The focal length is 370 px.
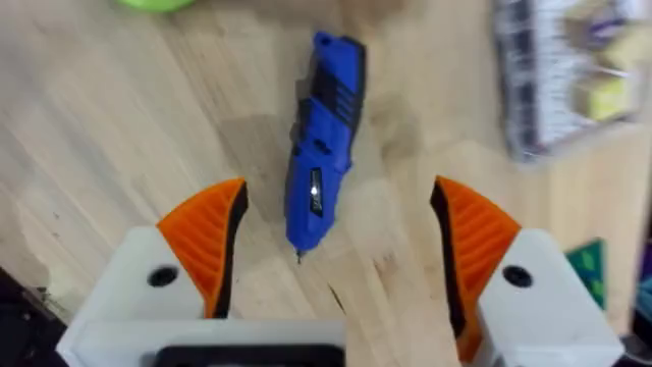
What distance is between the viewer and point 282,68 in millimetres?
315

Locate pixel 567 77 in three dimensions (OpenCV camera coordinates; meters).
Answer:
(0.206, -0.087, 0.323)

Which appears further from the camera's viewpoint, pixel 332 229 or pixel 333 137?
pixel 332 229

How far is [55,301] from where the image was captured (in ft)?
1.267

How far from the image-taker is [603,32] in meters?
0.280

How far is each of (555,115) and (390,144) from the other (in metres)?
0.153

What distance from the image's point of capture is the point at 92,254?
368 mm

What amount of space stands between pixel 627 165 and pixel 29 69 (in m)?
0.594

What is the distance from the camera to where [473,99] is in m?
0.358

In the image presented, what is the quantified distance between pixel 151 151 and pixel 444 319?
0.423 metres

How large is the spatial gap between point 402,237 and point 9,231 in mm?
388

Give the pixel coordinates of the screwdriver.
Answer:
[325, 153]

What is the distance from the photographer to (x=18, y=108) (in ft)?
0.967

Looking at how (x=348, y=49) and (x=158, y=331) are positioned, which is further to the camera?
(x=348, y=49)

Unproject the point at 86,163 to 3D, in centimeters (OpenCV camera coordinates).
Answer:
(-21.3, -1.3, 32.5)

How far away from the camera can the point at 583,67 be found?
12.61 inches

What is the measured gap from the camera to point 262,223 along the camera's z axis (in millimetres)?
387
